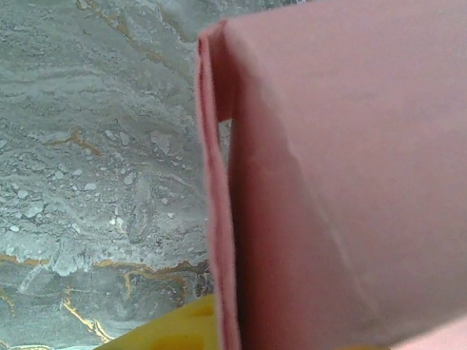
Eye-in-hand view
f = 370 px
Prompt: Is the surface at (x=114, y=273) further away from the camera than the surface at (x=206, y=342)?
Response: yes

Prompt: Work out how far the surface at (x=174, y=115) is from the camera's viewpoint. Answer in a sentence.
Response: The z-distance from the camera to the surface at (x=174, y=115) is 6 inches.

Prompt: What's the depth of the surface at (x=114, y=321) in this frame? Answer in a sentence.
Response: In camera coordinates, the surface at (x=114, y=321) has a depth of 6 inches.

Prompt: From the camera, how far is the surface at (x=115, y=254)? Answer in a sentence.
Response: The surface at (x=115, y=254) sits 6 inches from the camera.

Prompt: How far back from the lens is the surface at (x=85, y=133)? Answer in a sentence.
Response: From the viewpoint of this photo, the surface at (x=85, y=133) is 6 inches away.

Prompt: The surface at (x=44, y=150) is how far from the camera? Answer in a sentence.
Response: The distance between the lens and the surface at (x=44, y=150) is 6 inches.

